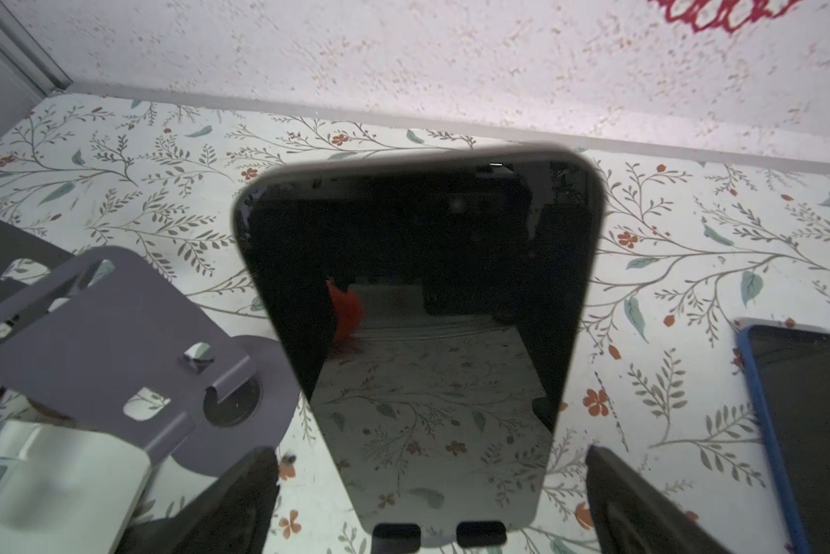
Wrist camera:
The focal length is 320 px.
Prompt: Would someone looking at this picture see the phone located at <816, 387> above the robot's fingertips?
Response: Yes.

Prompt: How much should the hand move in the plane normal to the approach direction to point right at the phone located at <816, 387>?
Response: You'd move 24.0 centimeters right and 5.8 centimeters down.

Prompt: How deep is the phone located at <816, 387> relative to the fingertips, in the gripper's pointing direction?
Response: 8.7 centimeters or so.

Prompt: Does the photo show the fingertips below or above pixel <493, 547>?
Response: The fingertips appear above pixel <493, 547> in the photo.

